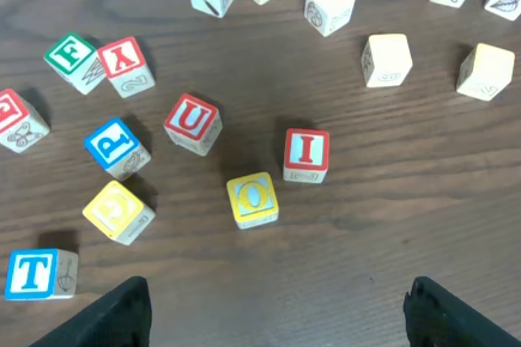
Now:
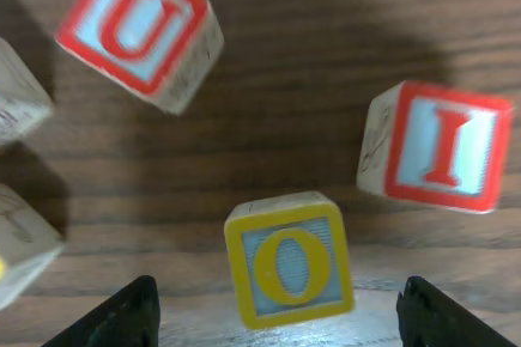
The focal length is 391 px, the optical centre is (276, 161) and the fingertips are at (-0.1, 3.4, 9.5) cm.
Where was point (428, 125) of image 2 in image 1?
[299, 142]
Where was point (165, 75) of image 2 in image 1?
[202, 134]
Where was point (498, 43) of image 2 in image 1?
[336, 118]
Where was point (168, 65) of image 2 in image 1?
[203, 130]
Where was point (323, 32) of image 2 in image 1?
[263, 120]
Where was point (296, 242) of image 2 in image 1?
[253, 187]
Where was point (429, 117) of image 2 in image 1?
[299, 139]
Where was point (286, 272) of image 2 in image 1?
[251, 199]
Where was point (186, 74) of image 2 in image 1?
[209, 135]
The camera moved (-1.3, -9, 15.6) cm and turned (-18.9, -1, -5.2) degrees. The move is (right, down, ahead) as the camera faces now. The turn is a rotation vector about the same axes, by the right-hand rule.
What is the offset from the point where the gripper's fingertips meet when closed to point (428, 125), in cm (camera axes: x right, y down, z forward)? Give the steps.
Match in image 1: (299, 142)
Lens distortion: small
With the camera's turn undone = (299, 142) rotated by (18.9, 1, 5.2) degrees = (316, 8)
Shift in y = 8 - 125 = -117 px
Pixels from centre = 8 - 161 = -153 px
Depth = (focal length · move down - pixels from centre · move ahead) / shift = (391 · (-9) - (-153) · 15.6) / (-117) = (-3519 - (-2386.8)) / (-117) = -1132.2 / (-117) = 9.7 cm
Right of the camera = (x - centre x) · depth / focal length = (428 - 276) · 9.7 / 391 = 3.8 cm
Down from the camera = (y - centre y) · depth / focal length = (125 - 161) · 9.7 / 391 = -0.9 cm
Offset = (right, down, depth) - fingertips = (3.8, -0.9, 9.7) - (-0.1, 3.4, 9.5) = (3.9, -4.3, 0.2) cm
Between the fingers? no
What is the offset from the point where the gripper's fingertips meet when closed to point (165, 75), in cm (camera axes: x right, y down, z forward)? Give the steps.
Match in image 1: (202, 134)
Lens distortion: small
With the camera's turn undone = (202, 134) rotated by (18.9, 1, 5.2) degrees = (212, -10)
Shift in y = -10 - 75 = -85 px
Pixels from centre = -10 - 161 = -171 px
Depth = (focal length · move down - pixels from centre · move ahead) / shift = (391 · (-9) - (-171) · 15.6) / (-85) = (-3519 - (-2667.6)) / (-85) = -851.4 / (-85) = 10.0 cm
Right of the camera = (x - centre x) · depth / focal length = (165 - 276) · 10.0 / 391 = -2.8 cm
Down from the camera = (y - centre y) · depth / focal length = (75 - 161) · 10.0 / 391 = -2.2 cm
Offset = (right, down, depth) - fingertips = (-2.8, -2.2, 10.0) - (-0.1, 3.4, 9.5) = (-2.7, -5.6, 0.5) cm
Between the fingers? no
